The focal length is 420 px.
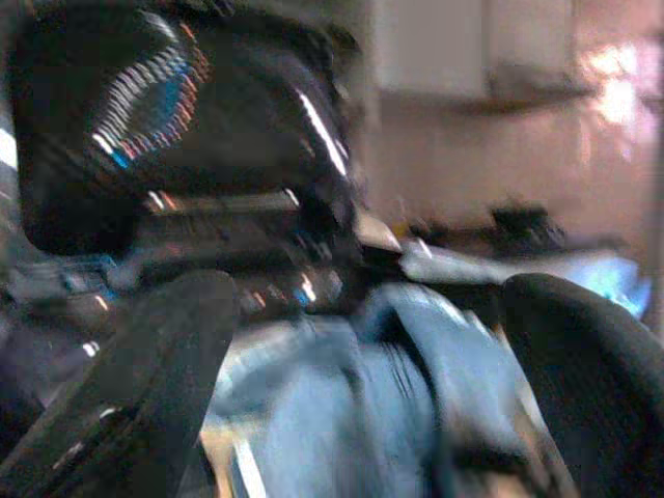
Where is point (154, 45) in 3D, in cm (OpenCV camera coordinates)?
(-22.0, -25.1, 51.3)

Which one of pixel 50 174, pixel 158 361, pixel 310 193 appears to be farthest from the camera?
pixel 310 193

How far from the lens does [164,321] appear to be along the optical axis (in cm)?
7.3

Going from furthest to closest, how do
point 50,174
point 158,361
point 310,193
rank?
point 310,193 > point 50,174 > point 158,361

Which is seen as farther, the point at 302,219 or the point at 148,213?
the point at 302,219

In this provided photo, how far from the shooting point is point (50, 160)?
46.5 cm

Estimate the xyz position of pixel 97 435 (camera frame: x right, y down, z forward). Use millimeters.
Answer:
(-31, 25, 56)

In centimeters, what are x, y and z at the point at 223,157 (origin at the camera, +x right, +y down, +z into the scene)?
(-14.3, -12.0, 54.7)

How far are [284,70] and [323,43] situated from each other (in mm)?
108

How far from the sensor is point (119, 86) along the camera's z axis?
49.0 cm

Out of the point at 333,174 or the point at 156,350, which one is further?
the point at 333,174

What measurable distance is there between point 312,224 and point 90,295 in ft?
1.047

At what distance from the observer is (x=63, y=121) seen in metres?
0.468

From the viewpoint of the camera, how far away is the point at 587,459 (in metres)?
0.072

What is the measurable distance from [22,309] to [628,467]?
539mm

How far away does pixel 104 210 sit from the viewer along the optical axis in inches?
19.53

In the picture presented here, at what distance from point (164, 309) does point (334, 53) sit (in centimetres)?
69.8

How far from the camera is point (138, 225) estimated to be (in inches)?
20.84

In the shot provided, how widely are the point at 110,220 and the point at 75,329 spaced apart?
131mm

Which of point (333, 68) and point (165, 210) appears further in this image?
point (333, 68)

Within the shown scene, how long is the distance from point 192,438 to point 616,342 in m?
0.077

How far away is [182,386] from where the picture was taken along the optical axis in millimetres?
72

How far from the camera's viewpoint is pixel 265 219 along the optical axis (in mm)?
630
